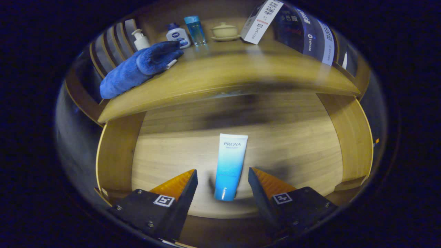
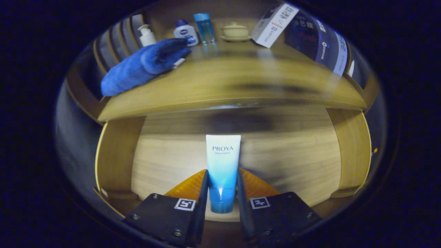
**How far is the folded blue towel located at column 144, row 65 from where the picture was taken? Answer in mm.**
95

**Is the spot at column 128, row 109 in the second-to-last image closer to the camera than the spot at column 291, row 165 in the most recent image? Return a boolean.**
True

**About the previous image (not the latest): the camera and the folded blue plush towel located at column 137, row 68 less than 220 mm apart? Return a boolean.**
True

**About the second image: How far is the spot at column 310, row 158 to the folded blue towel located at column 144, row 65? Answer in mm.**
334

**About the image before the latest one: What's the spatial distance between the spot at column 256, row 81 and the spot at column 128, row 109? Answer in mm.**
172

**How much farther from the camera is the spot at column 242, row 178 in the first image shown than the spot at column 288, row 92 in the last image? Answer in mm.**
75

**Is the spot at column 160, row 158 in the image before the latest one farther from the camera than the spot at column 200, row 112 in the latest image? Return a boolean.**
False

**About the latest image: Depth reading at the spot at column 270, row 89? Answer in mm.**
102

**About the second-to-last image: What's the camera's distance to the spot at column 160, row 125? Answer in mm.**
248

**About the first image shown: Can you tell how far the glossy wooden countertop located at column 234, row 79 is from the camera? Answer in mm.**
110

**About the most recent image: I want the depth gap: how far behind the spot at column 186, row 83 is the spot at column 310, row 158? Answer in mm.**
53

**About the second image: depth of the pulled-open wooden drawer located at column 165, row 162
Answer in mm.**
202

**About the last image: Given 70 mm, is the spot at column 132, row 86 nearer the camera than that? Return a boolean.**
False

